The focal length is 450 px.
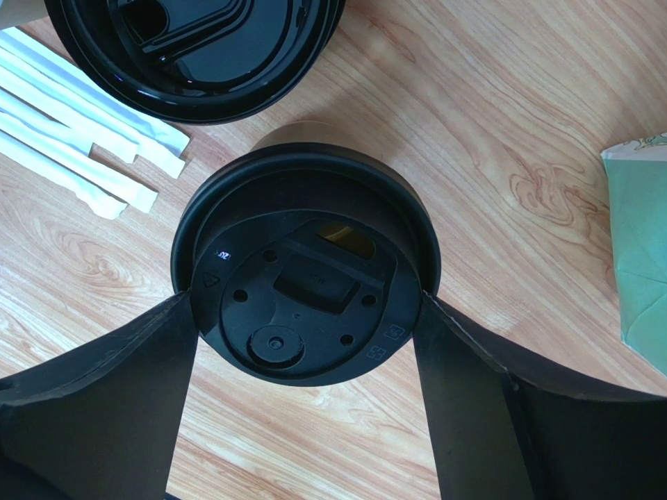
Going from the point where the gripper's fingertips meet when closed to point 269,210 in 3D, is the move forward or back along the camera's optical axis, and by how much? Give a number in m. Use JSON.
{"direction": "back", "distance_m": 0.026}

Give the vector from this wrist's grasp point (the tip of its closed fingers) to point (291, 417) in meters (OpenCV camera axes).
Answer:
(-0.020, 0.105, 0.175)

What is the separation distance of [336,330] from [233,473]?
0.274m

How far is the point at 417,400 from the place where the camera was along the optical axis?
1.043 feet

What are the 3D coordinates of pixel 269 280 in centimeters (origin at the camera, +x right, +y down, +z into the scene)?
(-2.0, 0.9, 13.7)

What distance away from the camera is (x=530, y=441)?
70 mm

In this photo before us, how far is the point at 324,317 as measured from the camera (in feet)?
0.465

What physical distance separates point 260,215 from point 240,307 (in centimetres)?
3.5

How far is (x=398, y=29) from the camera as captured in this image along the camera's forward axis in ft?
0.672

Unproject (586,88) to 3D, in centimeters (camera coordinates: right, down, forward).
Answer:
(12.0, -7.7, 22.0)

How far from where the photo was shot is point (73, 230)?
249 mm

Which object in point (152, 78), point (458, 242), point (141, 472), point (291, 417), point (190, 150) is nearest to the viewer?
point (141, 472)

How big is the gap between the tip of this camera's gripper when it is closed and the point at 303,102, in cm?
11.3

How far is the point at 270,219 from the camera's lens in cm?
12.3

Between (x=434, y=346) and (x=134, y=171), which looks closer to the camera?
(x=434, y=346)

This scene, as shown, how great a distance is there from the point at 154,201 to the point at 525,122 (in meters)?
0.197

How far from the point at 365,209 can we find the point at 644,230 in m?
0.146

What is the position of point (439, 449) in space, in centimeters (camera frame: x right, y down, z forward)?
(2.7, 5.1, 11.7)

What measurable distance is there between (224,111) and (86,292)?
0.614ft

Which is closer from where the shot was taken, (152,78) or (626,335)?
(152,78)

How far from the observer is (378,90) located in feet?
0.713

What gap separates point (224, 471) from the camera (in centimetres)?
35.4

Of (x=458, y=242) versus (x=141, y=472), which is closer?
(x=141, y=472)

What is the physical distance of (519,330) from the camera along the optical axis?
0.290 m

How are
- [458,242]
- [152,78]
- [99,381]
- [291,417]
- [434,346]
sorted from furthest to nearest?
1. [291,417]
2. [458,242]
3. [152,78]
4. [434,346]
5. [99,381]

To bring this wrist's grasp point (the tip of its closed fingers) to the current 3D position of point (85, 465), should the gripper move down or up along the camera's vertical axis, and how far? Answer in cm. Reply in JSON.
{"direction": "down", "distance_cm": 2.0}

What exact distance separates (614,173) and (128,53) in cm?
22.1
